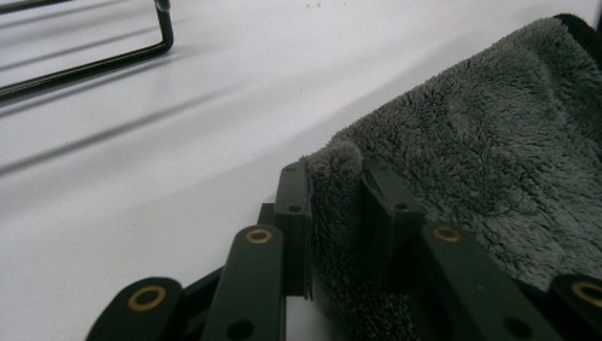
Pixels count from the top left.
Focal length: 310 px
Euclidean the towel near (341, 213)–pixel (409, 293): 2.7 centimeters
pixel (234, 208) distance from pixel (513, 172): 9.7 centimeters
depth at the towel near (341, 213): 8.9 centimeters
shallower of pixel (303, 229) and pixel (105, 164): pixel (303, 229)
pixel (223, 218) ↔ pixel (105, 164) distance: 4.4 centimeters
